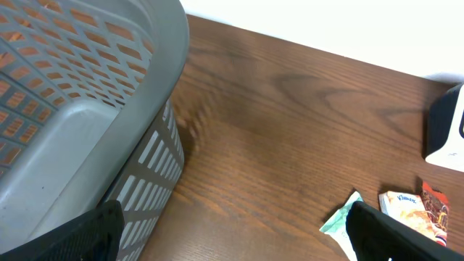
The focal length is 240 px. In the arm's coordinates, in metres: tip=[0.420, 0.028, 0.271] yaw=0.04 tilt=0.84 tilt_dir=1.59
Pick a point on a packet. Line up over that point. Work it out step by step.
Packet: pixel (433, 199)
Where the gripper would land: (227, 222)
Gap right in the image ≈ 0.308 m
Gap up in the image ≈ 0.035 m
Image right, in the arm's axes = (cos(yaw), sin(yaw)) = (cos(0.04), sin(0.04)) = (0.999, 0.040)
Image up, in the arm's axes = (-sin(yaw), cos(yaw)) = (-0.040, 0.999)
Move = gap right × image right + gap up × image up = 0.308 × (0.999, 0.040) + 0.035 × (-0.040, 0.999) = (0.306, 0.047) m
New position = tip + move = (0.420, 0.028) + (0.306, 0.047) = (0.726, 0.075) m
Distance to move = √(0.306² + 0.047²) = 0.310 m
Already lined up (within 0.02 m)? 0.310 ≥ 0.02, so no
